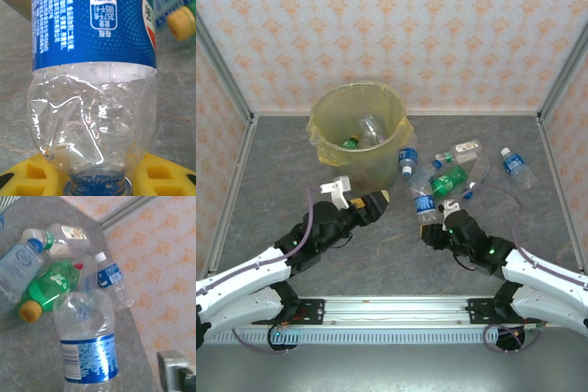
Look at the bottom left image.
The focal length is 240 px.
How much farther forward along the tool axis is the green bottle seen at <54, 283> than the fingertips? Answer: Around 26.9 cm forward.
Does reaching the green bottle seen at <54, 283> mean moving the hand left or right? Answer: Left, I think.
